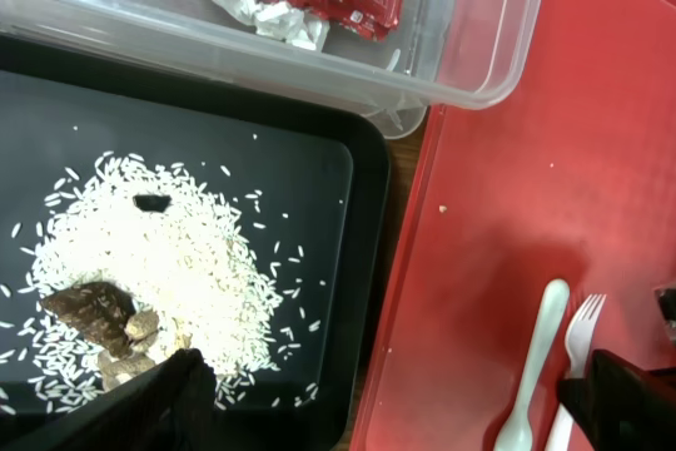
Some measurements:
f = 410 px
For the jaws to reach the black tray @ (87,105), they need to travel 5.9 inches to the left, 1.6 inches up and 5.0 inches forward.
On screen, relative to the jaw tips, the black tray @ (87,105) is higher.
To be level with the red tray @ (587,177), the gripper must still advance 8.4 inches.
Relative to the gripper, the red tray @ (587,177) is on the right.
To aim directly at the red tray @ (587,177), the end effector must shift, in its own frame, down.
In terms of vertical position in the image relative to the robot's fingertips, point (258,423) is further down.
